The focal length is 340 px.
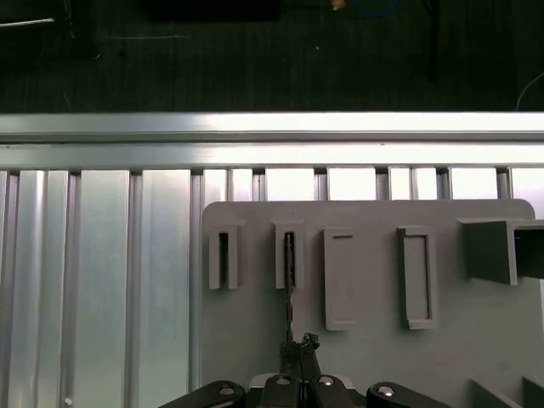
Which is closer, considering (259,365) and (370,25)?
(259,365)

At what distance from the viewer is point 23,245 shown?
210 mm

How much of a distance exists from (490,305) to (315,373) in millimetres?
145

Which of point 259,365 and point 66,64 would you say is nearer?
point 259,365

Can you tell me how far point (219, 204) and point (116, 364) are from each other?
117mm

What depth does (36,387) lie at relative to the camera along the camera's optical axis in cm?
20.5

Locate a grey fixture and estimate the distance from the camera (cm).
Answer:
(365, 357), 20.2 cm

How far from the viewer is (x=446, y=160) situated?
0.218 m

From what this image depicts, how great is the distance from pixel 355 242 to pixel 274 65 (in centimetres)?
96.2

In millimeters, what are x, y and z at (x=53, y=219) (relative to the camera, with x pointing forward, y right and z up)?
(212, -138, -7)

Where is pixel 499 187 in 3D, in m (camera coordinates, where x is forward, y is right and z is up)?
(0.220, 0.151, 0.014)

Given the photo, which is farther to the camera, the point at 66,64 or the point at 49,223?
the point at 66,64

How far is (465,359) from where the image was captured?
20.2 centimetres

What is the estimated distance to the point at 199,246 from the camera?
0.211 meters

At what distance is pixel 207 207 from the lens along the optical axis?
0.207 m

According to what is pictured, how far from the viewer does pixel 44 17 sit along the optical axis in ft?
3.473

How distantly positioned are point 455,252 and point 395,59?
1.022 m

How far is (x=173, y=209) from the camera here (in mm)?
213
